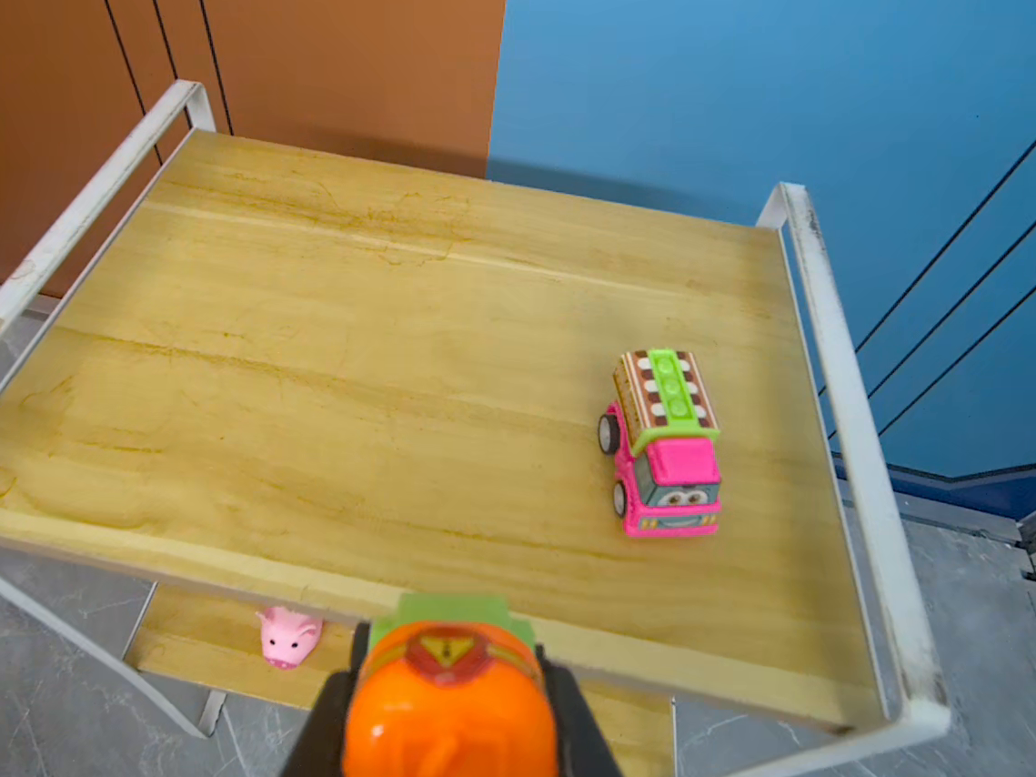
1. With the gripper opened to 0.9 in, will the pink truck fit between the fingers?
no
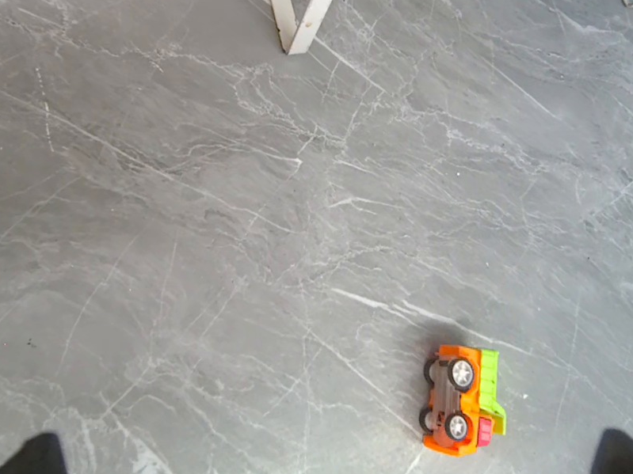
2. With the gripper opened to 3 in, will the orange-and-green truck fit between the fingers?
yes
